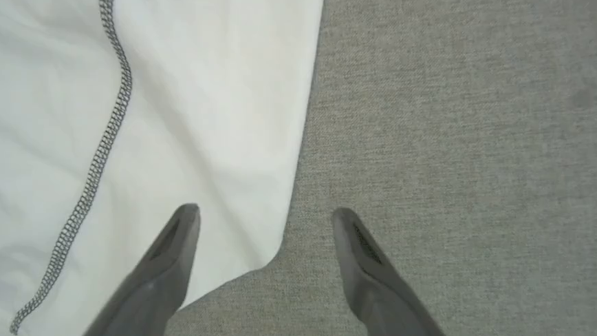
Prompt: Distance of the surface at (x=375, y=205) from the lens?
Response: 14.7 cm

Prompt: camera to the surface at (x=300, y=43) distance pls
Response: 14.6 cm

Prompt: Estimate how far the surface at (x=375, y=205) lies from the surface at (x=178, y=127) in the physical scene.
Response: 9.2 cm

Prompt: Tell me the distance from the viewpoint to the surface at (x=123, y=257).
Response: 14.4 cm

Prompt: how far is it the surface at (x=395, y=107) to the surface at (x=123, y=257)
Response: 13.7 cm

